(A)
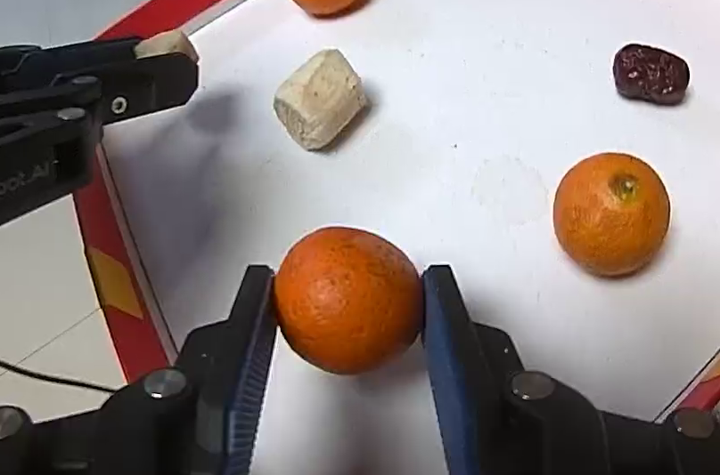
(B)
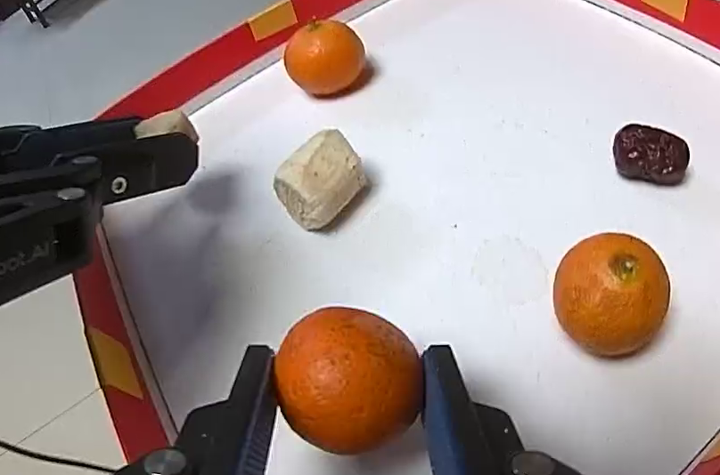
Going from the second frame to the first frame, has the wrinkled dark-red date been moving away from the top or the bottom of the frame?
the bottom

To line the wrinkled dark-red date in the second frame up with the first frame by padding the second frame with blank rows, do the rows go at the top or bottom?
bottom

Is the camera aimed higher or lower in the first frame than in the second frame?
lower

